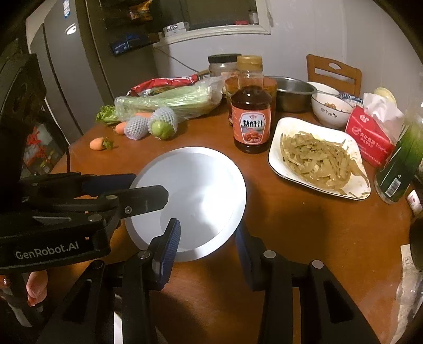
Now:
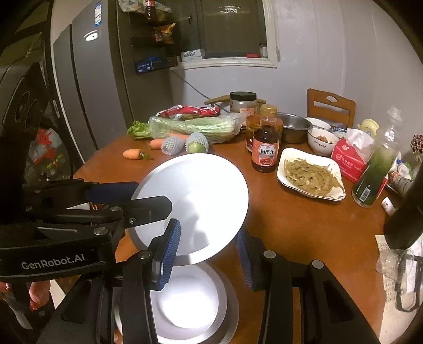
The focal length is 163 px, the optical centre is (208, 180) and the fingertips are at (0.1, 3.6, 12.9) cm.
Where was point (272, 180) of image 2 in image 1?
[264, 165]
